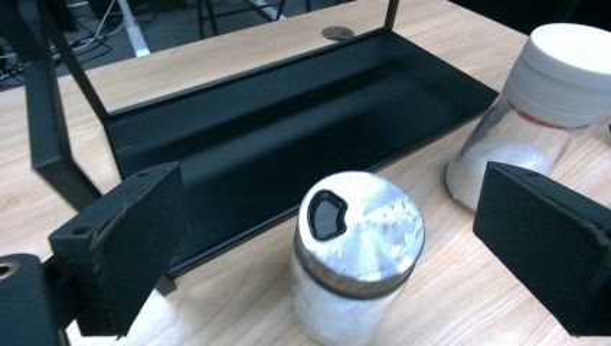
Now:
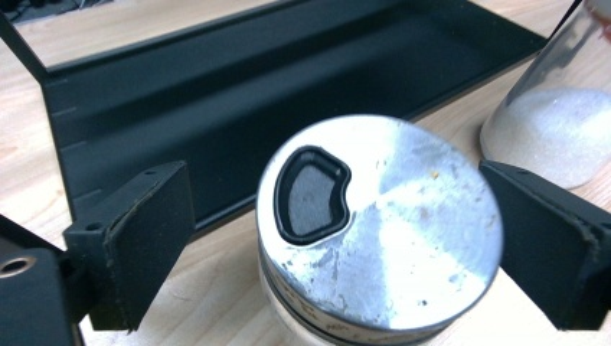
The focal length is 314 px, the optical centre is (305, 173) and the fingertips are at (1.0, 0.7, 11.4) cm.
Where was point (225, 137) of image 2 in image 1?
[251, 171]
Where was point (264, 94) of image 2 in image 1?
[280, 136]
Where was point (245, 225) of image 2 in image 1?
[268, 239]
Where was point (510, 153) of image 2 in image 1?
[465, 188]
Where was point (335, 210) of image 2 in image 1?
[339, 224]
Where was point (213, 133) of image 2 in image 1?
[242, 168]
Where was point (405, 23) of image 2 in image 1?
[391, 79]
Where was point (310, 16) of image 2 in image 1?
[315, 71]
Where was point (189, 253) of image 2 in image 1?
[226, 258]
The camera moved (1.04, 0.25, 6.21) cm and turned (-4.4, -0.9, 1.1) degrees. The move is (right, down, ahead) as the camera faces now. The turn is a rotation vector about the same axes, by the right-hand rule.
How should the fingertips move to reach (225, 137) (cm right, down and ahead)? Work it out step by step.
In image 1: (251, 171)
Lens distortion: small
Corrected for the turn = (251, 171) rotated by (4.4, 0.9, -1.1) degrees = (256, 148)
Parallax in x = 256 - 225 = 31 px
Pixels from centre = 256 - 305 = -49 px
Depth = (focal length · move right - pixels from centre · move ahead) / parallax = (314 · 1.04 - (-49) · 6.21) / 31 = (326.56 - (-304.29)) / 31 = 630.85 / 31 = 20.4 cm
Right of the camera = (x - centre x) · depth / focal length = (225 - 305) · 20.4 / 314 = -5.2 cm
Down from the camera = (y - centre y) · depth / focal length = (137 - 173) · 20.4 / 314 = -2.3 cm
From the fingertips = (right, down, depth) - fingertips = (-5.2, -2.3, 20.4) - (1.0, 0.7, 11.4) = (-6.2, -3.0, 9.0) cm
Between the fingers? no
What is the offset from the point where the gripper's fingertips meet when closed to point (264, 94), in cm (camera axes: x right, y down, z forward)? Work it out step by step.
In image 1: (280, 136)
Lens distortion: small
Corrected for the turn = (280, 136) rotated by (4.4, 0.9, -1.1) degrees = (284, 112)
Parallax in x = 284 - 264 = 20 px
Pixels from centre = 284 - 305 = -21 px
Depth = (focal length · move right - pixels from centre · move ahead) / parallax = (314 · 1.04 - (-21) · 6.21) / 20 = (326.56 - (-130.41)) / 20 = 456.97 / 20 = 22.8 cm
Right of the camera = (x - centre x) · depth / focal length = (264 - 305) · 22.8 / 314 = -3.0 cm
Down from the camera = (y - centre y) · depth / focal length = (94 - 173) · 22.8 / 314 = -5.7 cm
From the fingertips = (right, down, depth) - fingertips = (-3.0, -5.7, 22.8) - (1.0, 0.7, 11.4) = (-4.0, -6.4, 11.4) cm
Between the fingers? no
